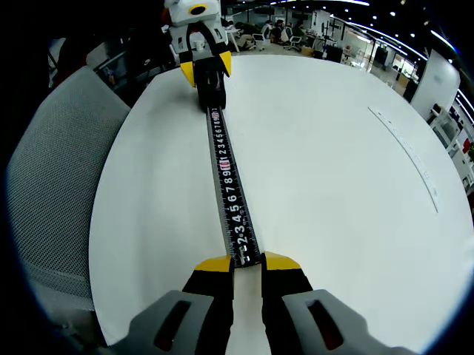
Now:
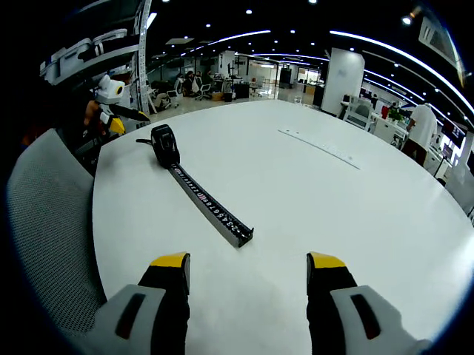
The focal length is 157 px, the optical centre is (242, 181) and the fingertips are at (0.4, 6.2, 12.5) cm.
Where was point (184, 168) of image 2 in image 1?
[224, 117]
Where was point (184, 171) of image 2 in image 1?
[223, 119]
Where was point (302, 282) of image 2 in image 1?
out of view
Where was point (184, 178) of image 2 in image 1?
[217, 128]
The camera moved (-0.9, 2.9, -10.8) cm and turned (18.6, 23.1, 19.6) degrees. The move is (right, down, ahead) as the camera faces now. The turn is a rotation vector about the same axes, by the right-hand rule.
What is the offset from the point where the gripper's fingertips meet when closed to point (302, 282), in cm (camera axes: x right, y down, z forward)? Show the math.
Match in image 1: out of view, so can't triangulate
Estimated depth: about 15.2 cm
Right of the camera: about 7.3 cm
Down from the camera: about 12.3 cm
Offset = (right, down, depth) - fingertips = (7.3, 12.3, 15.2) - (0.4, 6.2, 12.5) = (6.9, 6.1, 2.7) cm
Would the fingertips close on that exact spot? no
